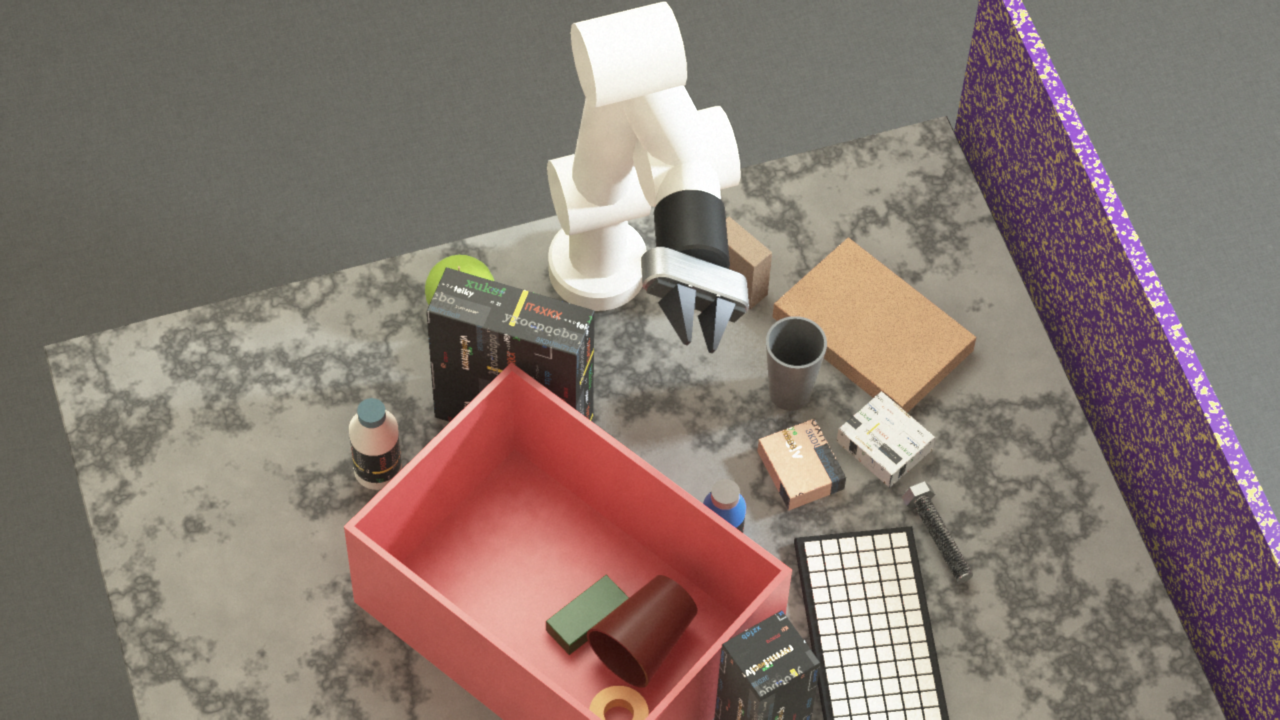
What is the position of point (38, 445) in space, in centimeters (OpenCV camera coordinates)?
(-83.5, 11.9, 408.3)

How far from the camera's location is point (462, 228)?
14.062 feet

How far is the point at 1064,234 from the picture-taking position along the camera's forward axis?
327.4cm

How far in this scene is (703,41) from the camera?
4473 mm

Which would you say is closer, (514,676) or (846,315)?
(514,676)

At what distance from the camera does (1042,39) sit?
14.726 ft

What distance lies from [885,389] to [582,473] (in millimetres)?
361

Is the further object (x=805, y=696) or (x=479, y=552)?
(x=479, y=552)

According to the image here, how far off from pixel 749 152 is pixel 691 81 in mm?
155

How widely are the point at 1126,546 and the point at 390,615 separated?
0.80 m

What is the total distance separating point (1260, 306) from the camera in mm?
4243

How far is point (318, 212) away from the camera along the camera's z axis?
4.29 metres

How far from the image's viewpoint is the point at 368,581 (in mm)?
3080

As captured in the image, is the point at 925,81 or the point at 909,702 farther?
the point at 925,81

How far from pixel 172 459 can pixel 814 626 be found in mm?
731

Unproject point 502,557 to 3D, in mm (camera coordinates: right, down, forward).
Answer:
(-149, 214, 3187)

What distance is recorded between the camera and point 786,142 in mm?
4378
